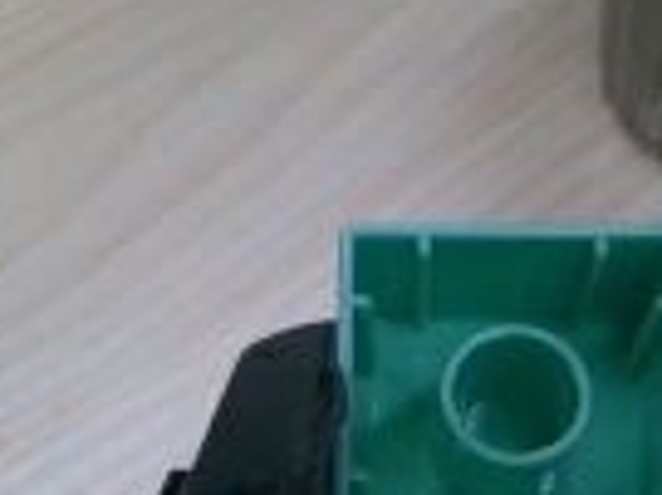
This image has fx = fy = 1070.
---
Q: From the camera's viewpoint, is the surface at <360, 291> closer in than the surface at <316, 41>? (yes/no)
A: Yes.
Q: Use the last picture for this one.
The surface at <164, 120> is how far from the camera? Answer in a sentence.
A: The surface at <164, 120> sits about 249 mm away.
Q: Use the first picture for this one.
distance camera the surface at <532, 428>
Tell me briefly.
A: Depth: 111 mm.
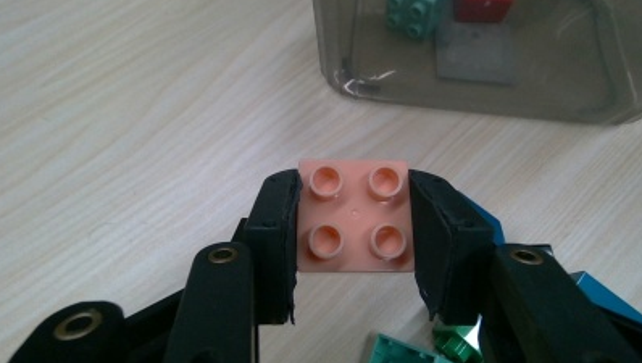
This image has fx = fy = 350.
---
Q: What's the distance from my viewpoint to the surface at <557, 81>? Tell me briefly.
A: Around 222 mm.
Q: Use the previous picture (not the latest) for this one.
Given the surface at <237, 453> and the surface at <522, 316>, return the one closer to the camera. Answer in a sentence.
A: The nearer one is the surface at <237, 453>.
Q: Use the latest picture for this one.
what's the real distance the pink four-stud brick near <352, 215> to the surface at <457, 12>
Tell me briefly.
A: Estimated: 199 mm.
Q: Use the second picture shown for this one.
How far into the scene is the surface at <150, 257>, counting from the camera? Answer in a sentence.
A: That's 183 mm.
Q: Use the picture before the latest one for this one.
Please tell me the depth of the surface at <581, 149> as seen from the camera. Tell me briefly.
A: Maybe 232 mm.
